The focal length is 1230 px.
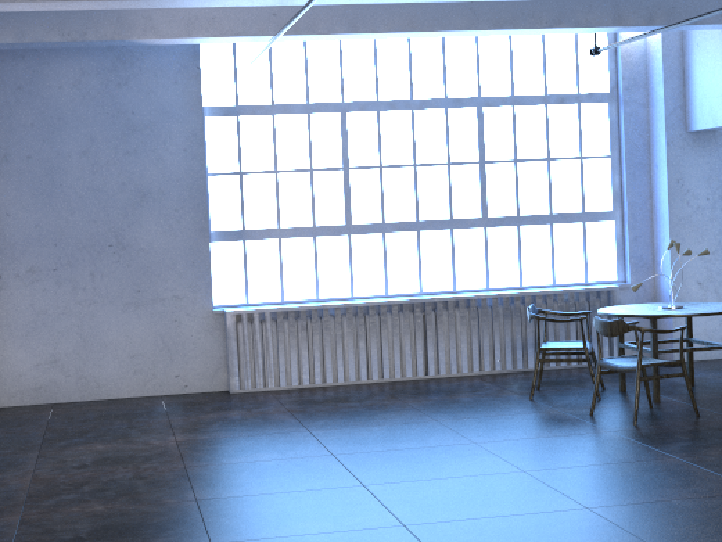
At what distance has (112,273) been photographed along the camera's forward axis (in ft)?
41.4

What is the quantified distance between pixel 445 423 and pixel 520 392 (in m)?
1.71

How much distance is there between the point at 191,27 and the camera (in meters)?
11.1

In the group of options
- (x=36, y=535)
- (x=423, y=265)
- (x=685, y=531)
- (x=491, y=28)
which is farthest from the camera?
(x=423, y=265)

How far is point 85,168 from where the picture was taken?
1254 cm

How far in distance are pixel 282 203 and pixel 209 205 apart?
77 cm

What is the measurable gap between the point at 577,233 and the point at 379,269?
7.52ft

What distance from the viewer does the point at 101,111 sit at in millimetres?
12551

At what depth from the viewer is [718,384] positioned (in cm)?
1179

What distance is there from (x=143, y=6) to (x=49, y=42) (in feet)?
6.22

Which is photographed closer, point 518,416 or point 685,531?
point 685,531

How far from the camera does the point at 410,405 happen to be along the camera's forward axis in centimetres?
1136

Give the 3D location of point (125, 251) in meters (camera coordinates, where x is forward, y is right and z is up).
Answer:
(12.65, -2.45, 0.20)

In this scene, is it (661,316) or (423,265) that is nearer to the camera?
(661,316)

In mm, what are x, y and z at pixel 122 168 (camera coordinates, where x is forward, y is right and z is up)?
(12614, -2472, 1062)

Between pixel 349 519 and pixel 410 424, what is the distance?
315 cm

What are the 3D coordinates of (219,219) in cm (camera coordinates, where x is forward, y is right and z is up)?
(1296, -150, 54)

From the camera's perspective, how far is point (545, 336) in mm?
11892

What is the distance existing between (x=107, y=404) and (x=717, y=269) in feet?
22.0

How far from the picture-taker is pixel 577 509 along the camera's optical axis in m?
7.23

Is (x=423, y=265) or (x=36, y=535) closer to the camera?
(x=36, y=535)

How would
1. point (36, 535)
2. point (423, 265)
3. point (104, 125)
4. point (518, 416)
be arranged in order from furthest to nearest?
point (423, 265) > point (104, 125) > point (518, 416) > point (36, 535)

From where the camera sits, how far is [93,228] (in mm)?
12575
